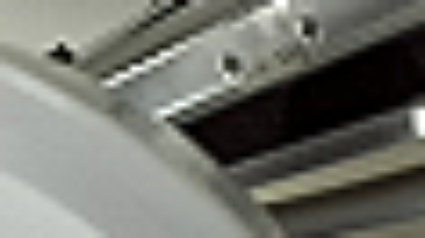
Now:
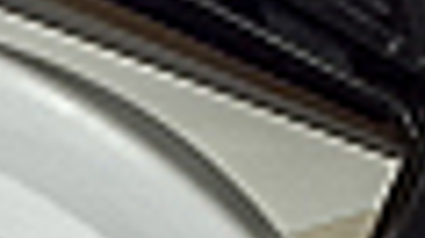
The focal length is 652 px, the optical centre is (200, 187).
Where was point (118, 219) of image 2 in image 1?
moved
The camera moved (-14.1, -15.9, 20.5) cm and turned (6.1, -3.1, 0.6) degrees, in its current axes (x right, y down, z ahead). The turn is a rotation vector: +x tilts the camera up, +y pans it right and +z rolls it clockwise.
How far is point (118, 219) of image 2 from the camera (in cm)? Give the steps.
Same point in image 1: it moved, so can't triangulate
Depth by eye ≈ 10.0 cm
